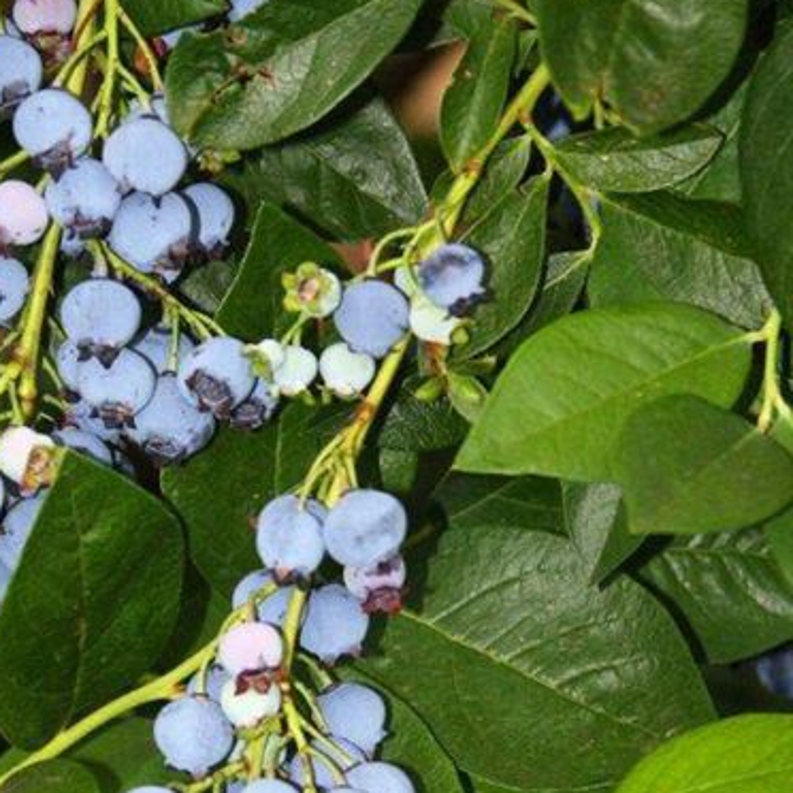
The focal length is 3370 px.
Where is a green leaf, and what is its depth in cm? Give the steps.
Location: (538, 664)
Edge pixels: (397, 617), (704, 719)
Apparent span = √((704 − 397)² + (719 − 617)²) = 324 px
Physical span ≈ 5.3 cm
Depth = focal length × physical span ÷ apparent span = 3370 × 5.3 ÷ 324 = 55.1 cm
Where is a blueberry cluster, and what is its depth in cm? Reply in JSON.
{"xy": [273, 766], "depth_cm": 51.1}
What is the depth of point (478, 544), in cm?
55.8
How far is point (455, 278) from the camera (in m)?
0.510
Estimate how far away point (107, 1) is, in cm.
53.2
